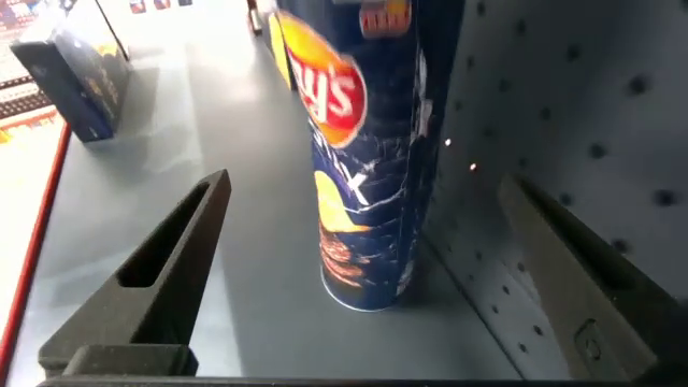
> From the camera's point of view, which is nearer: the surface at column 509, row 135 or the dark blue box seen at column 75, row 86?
the surface at column 509, row 135
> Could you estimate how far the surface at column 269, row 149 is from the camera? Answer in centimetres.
around 38.2 centimetres
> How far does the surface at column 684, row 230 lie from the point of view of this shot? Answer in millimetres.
around 112 millimetres
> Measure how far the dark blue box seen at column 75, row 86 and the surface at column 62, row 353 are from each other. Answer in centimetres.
around 37.5 centimetres
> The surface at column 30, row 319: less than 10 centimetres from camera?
no
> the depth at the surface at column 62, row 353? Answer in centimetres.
around 6.2 centimetres
